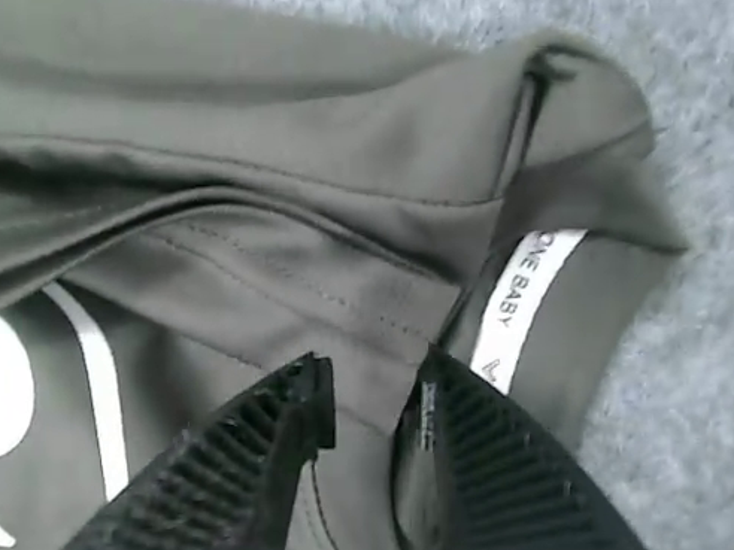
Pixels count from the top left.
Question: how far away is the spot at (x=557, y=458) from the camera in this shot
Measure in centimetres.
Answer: 10.0 cm

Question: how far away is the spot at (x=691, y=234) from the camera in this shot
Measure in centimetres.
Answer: 13.8 cm

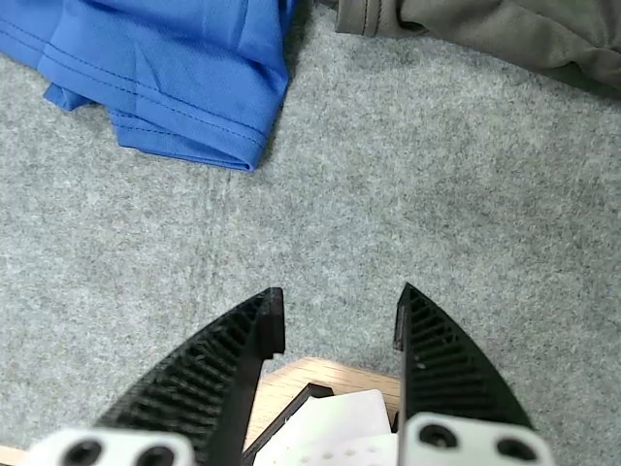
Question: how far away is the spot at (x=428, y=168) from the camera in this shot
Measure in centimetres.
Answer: 22.7 cm

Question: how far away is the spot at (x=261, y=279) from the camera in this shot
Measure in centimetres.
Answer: 24.1 cm

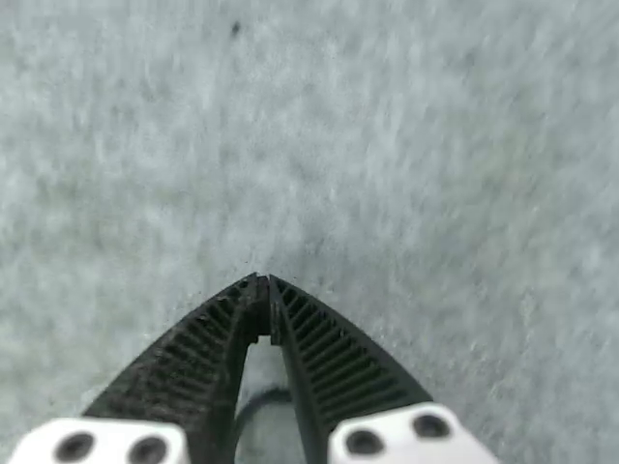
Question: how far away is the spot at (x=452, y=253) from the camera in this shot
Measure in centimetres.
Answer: 14.1 cm

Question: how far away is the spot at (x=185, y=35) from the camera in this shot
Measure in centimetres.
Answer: 14.5 cm

